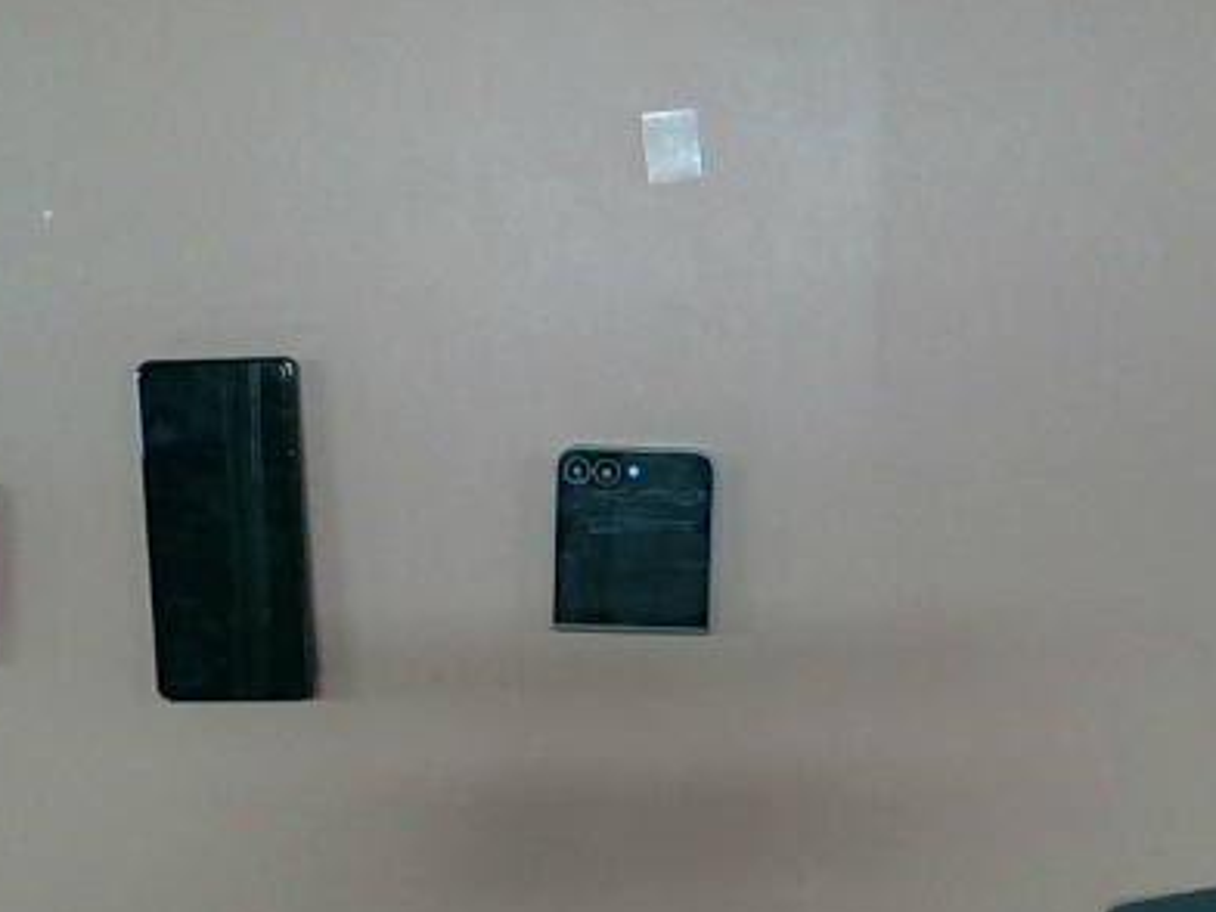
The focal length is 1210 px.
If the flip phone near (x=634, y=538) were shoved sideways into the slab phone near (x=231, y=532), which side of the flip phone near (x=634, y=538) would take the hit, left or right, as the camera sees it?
left

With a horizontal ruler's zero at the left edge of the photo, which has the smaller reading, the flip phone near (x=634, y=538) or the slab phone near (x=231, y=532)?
the slab phone

